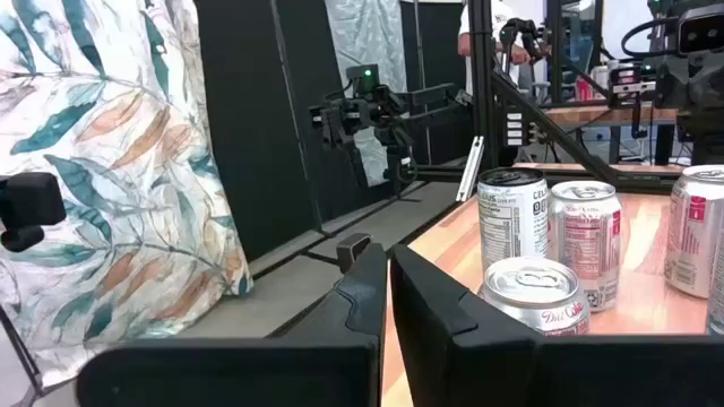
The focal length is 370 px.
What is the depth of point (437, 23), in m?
3.218
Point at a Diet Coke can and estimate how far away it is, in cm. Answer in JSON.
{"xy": [697, 193], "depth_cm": 33.3}
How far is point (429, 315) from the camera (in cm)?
6.7
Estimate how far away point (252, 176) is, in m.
2.046
